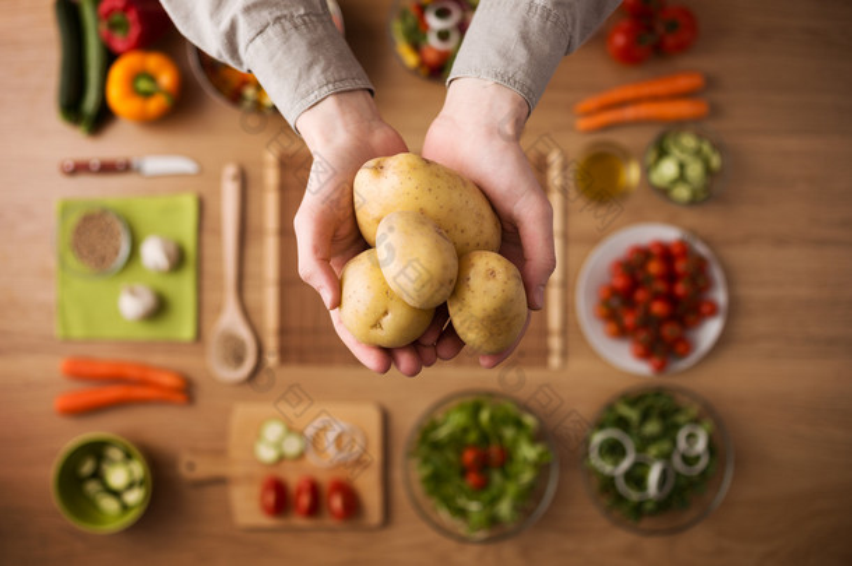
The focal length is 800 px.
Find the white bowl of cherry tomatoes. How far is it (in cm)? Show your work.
Pixel: (651, 299)
Opposite edges: (585, 262), (718, 337)
Size in the image = sqrt((718 - 585)**2 + (337 - 262)**2) = 153 px
Physical size ~ 19.1 cm
Depth = focal length * physical size / size in the image = 800 * 19.1 / 153 = 99.9 cm
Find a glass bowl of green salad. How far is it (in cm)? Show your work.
Pixel: (479, 467)
Opposite edges: (405, 447), (555, 487)
Size in the image = sqrt((555 - 405)**2 + (487 - 447)**2) = 155 px
Physical size ~ 19.4 cm
Depth = focal length * physical size / size in the image = 800 * 19.4 / 155 = 100.1 cm
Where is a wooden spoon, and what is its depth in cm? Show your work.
Pixel: (232, 317)
Opposite edges: (232, 164), (232, 382)
Size in the image = 382 - 164 = 218 px
Physical size ~ 28.0 cm
Depth = focal length * physical size / size in the image = 800 * 28.0 / 218 = 102.8 cm
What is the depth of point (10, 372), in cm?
106.5
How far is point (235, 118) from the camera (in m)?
1.036
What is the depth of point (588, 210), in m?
1.016
